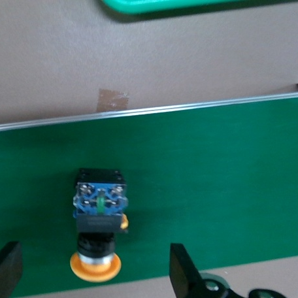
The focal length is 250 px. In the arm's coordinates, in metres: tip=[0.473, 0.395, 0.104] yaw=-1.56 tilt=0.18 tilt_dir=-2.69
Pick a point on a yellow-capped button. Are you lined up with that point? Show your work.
Yellow-capped button: at (99, 225)
Where the gripper would land: (97, 240)
Error right in the picture: about 0.002 m
Error up in the picture: about 0.013 m
Picture right, in the arm's axes = (cos(yaw), sin(yaw)) = (cos(-1.56), sin(-1.56)) = (0.011, -1.000)
Picture up, in the arm's axes = (-sin(yaw), cos(yaw)) = (1.000, 0.011)
Move = error right * picture right + error up * picture up = 0.002 * (0.011, -1.000) + 0.013 * (1.000, 0.011) = (0.013, -0.002) m
Target = tip + move = (0.473, 0.395) + (0.013, -0.002) = (0.486, 0.393) m
Distance to move = sqrt(0.013^2 + (-0.002)^2) = 0.013 m
Lined up (within 0.02 m)? 0.013 < 0.02, so yes
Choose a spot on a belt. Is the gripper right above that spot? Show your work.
Belt: at (217, 170)
Where the gripper would land: (97, 240)
Error right in the picture: about 0.097 m
Error up in the picture: about 0.037 m
Picture right, in the arm's axes = (cos(yaw), sin(yaw)) = (cos(-1.56), sin(-1.56)) = (0.011, -1.000)
Picture up, in the arm's axes = (-sin(yaw), cos(yaw)) = (1.000, 0.011)
Move = error right * picture right + error up * picture up = 0.097 * (0.011, -1.000) + 0.037 * (1.000, 0.011) = (0.038, -0.097) m
Target = tip + move = (0.473, 0.395) + (0.038, -0.097) = (0.511, 0.298) m
Distance to move = sqrt(0.038^2 + (-0.097)^2) = 0.104 m
Lined up (within 0.02 m)? 0.104 >= 0.02, so no
